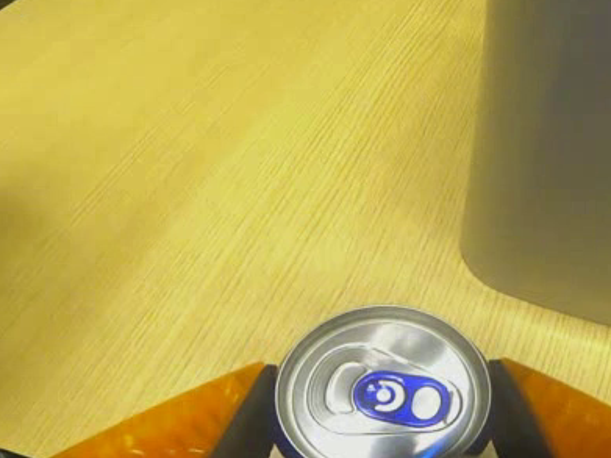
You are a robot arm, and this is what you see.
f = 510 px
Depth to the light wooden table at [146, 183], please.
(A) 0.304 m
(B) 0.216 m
(A)
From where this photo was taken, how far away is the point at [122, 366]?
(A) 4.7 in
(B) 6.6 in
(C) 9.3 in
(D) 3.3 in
(C)
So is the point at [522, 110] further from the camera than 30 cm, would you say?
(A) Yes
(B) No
(B)
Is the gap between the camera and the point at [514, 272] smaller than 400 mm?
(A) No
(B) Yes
(B)
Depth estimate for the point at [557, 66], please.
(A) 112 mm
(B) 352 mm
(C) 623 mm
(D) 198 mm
(A)
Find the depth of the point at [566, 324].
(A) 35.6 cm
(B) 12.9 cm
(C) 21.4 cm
(C)
